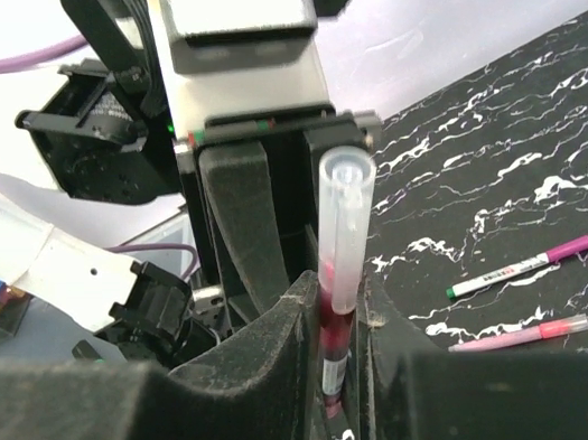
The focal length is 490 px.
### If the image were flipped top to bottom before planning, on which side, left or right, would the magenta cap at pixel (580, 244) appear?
right

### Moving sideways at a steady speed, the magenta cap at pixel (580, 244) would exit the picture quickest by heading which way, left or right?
right

